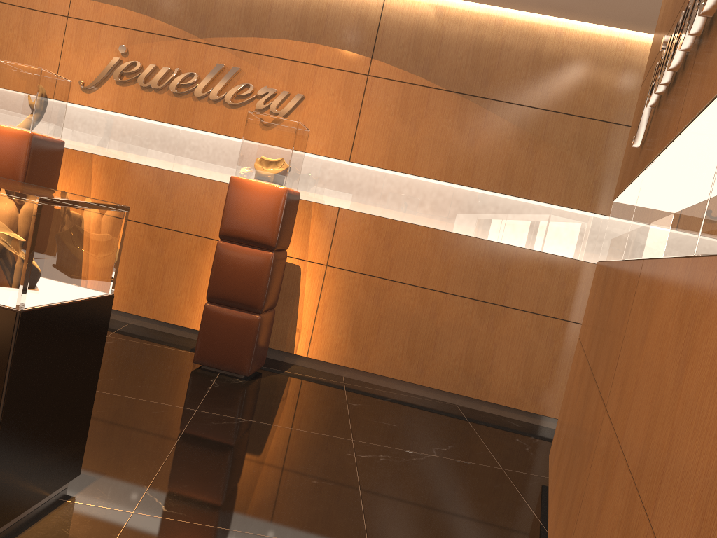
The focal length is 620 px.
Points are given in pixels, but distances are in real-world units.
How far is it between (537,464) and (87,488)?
293 centimetres

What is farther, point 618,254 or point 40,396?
point 618,254

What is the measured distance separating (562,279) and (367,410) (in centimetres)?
197

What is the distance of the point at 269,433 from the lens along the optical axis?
3.76 m

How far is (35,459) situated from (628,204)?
281 cm

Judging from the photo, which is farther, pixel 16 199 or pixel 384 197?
pixel 384 197

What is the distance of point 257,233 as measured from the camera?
15.2 feet

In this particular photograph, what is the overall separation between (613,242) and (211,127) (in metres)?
3.61

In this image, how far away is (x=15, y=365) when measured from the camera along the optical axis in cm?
204

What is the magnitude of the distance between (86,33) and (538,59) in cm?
397

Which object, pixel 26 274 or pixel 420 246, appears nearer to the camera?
pixel 26 274

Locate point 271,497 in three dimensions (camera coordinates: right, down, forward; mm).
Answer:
(-415, 1086, 2958)

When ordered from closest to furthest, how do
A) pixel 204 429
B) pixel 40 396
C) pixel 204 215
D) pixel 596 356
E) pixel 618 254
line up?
pixel 40 396 → pixel 596 356 → pixel 618 254 → pixel 204 429 → pixel 204 215

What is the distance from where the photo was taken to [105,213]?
2.39 m

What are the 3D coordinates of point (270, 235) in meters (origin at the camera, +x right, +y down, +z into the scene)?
(-0.66, -0.25, 4.63)

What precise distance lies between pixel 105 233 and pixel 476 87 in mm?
3665

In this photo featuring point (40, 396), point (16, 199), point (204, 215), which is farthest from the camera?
point (204, 215)

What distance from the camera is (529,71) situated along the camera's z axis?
5133 millimetres

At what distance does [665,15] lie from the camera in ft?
11.4

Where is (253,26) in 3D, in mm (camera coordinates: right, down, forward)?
(-915, -2101, 5392)

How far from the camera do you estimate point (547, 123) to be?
514 centimetres

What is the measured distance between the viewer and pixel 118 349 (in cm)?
481

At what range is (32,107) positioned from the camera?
4850 mm
